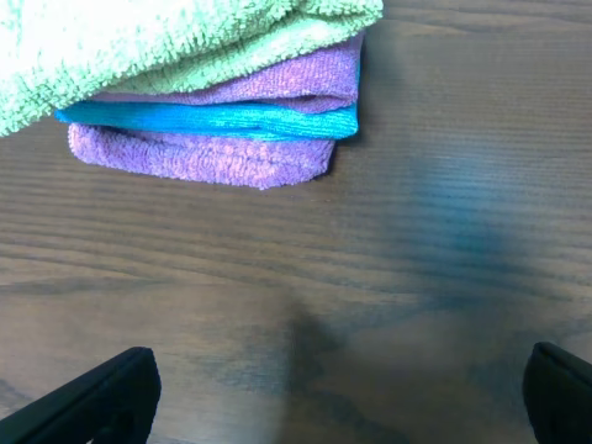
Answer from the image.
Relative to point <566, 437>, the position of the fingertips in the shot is higher.
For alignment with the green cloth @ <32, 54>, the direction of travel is left.
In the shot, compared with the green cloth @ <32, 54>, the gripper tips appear lower.
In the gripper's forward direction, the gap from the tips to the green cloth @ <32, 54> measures 7.8 cm.
